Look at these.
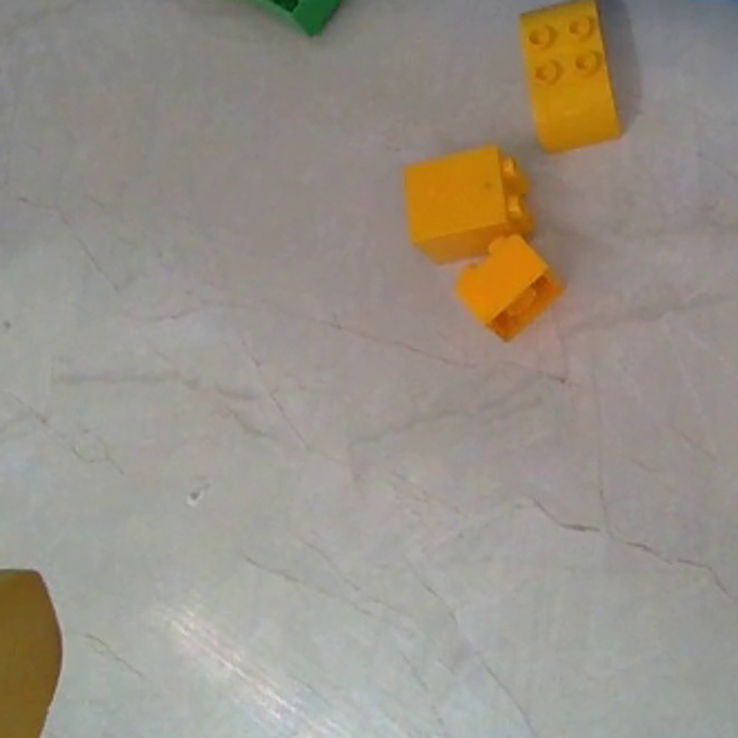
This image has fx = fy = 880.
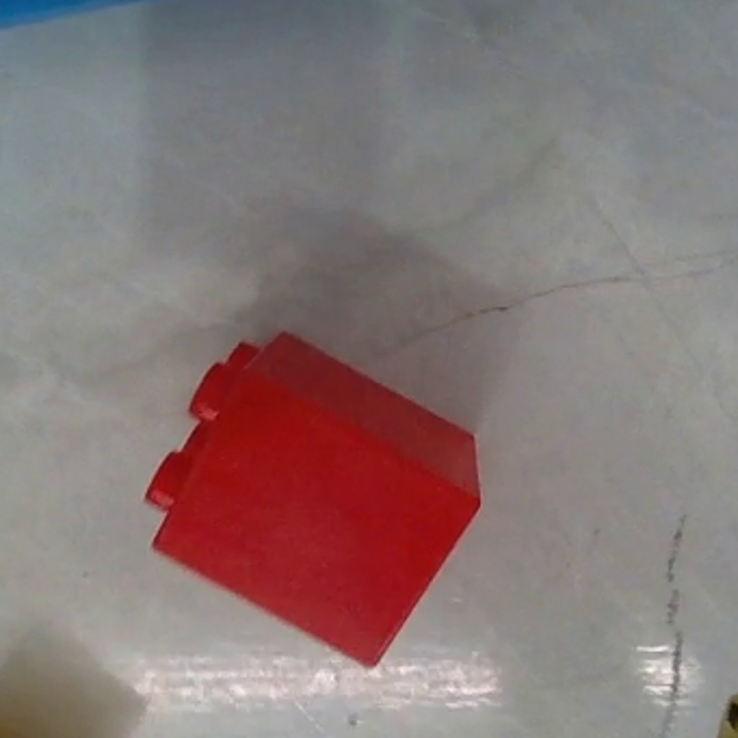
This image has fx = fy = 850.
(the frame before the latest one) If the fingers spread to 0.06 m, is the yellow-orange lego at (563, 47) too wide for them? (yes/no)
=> No.
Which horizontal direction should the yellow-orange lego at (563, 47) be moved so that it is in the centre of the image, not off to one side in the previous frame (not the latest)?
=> Left.
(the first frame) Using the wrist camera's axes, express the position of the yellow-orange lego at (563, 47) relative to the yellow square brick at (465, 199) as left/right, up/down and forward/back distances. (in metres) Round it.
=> Right: 0.04 m / up: 0.06 m / forward: 0.02 m.
